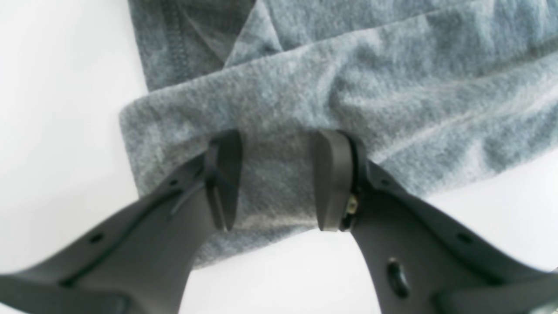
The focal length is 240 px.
Operator: Checking: how far is the spot at (28, 212) from my camera right now?
Robot: 11.6cm
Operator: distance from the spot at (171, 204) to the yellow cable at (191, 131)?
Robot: I can't answer that: there isn't a yellow cable in the photo.
Operator: depth of the T-shirt at (348, 87)
Robot: 10.2cm
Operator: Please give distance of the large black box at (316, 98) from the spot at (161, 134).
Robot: I can't tell, because I don't see any large black box.
